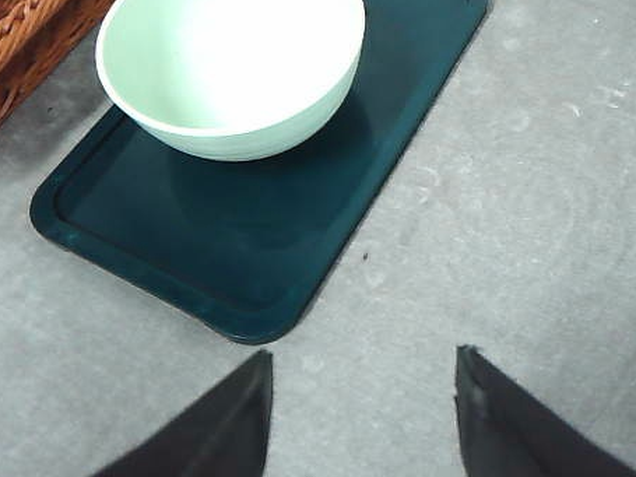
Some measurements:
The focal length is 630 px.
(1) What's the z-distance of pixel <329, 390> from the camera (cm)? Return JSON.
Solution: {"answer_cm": 28.9}
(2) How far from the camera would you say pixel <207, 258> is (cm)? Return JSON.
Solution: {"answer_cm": 32.2}
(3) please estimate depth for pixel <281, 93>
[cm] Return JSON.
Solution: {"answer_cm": 35.5}
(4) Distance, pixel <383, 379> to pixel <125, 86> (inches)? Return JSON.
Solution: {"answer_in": 7.4}
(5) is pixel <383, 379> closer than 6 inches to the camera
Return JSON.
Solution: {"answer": false}
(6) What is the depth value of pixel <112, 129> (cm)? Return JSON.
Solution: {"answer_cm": 36.8}
